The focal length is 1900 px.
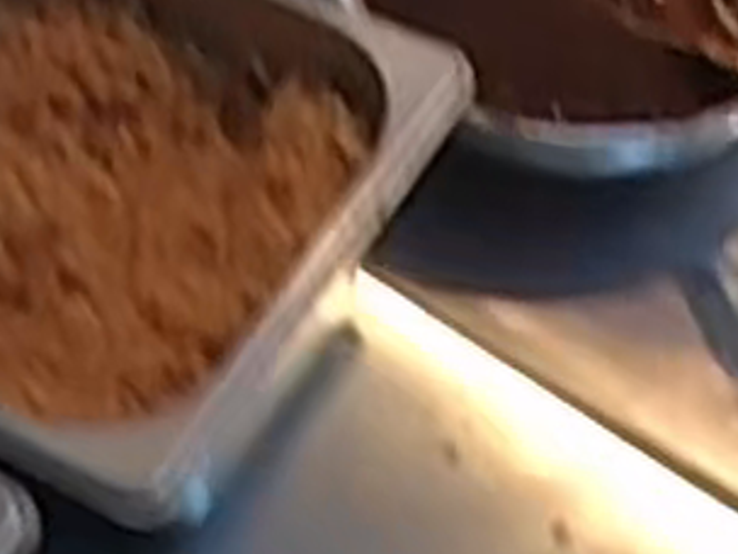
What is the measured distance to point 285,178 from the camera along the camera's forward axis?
0.575 m

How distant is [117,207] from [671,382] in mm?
182

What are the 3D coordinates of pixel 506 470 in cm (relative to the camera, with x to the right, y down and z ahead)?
(4.3, 6.0, 59.0)

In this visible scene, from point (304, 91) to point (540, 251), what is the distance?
9.8 centimetres

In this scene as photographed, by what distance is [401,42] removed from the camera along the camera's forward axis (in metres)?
0.562

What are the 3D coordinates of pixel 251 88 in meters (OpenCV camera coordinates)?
(-0.038, -0.060, 0.612)

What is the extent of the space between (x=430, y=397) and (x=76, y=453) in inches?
5.55

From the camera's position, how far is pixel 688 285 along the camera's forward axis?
0.625 meters

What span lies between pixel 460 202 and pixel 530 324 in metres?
0.048

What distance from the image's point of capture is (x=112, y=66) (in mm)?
609

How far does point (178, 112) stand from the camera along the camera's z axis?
613mm

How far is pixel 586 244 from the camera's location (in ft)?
2.062

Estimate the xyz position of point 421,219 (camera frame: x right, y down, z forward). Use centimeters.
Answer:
(1.7, -1.9, 62.2)

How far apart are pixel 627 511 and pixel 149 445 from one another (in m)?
0.159

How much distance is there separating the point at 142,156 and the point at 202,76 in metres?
0.033

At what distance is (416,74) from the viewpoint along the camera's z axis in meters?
0.559

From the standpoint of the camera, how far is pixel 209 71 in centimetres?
61.4

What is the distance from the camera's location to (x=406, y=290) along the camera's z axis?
61.3 centimetres
